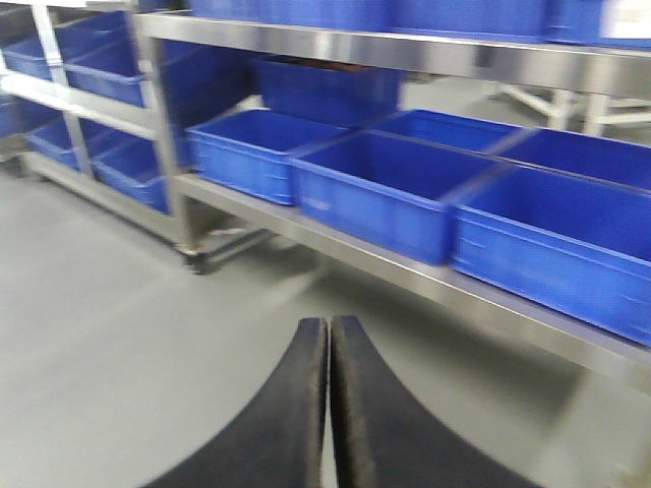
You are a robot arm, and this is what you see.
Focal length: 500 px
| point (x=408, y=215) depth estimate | 1.13 metres |
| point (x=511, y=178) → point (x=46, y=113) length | 2.43 metres |
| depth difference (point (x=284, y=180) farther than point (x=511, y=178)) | 0.20 metres |
